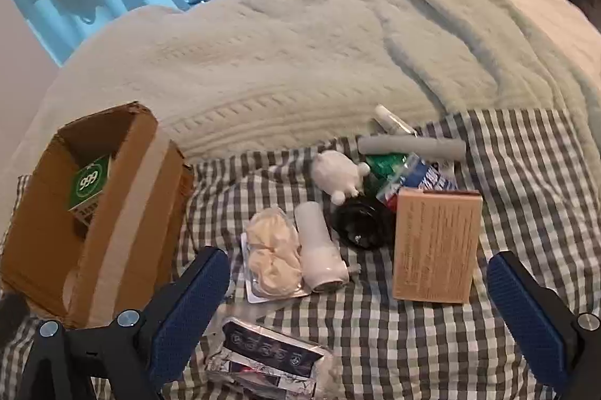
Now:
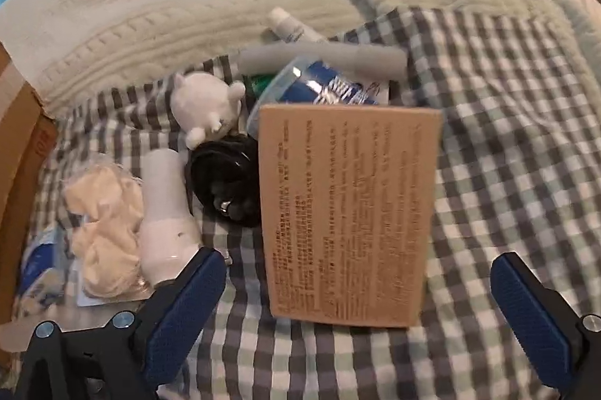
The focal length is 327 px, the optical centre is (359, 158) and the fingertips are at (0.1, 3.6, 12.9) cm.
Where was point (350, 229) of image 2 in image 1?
[438, 251]
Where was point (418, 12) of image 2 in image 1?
[473, 115]
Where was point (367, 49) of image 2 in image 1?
[442, 142]
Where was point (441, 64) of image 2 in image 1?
[486, 151]
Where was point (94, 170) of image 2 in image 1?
[265, 216]
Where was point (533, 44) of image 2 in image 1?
[549, 128]
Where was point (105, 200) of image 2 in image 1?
[280, 236]
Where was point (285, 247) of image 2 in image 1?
[405, 261]
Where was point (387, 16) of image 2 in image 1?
[454, 116]
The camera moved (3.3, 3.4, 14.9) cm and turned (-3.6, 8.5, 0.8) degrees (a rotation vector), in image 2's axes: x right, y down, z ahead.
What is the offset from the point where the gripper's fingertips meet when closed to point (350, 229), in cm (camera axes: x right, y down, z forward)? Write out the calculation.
In image 1: (438, 251)
Lens distortion: too large to triangulate
Depth by eye ~ 13.3 cm
Right of the camera = (x - centre x) * depth / focal length = (350 - 359) * 13.3 / 327 = -0.4 cm
Down from the camera = (y - centre y) * depth / focal length = (229 - 158) * 13.3 / 327 = 2.9 cm
From the fingertips = (right, down, depth) - fingertips = (-0.4, 2.9, 13.3) - (0.1, 3.6, 12.9) = (-0.5, -0.7, 0.4) cm
Is that point where the fingertips would close? maybe
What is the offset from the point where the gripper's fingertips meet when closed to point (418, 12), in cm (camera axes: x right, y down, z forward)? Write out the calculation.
In image 1: (473, 115)
Lens distortion: too large to triangulate
Depth by eye ~ 22.6 cm
Right of the camera ~ 4.5 cm
Down from the camera ~ -11.0 cm
From the fingertips = (right, down, depth) - fingertips = (4.5, -11.0, 22.6) - (0.1, 3.6, 12.9) = (4.4, -14.6, 9.7) cm
Is that point where the fingertips would close? no
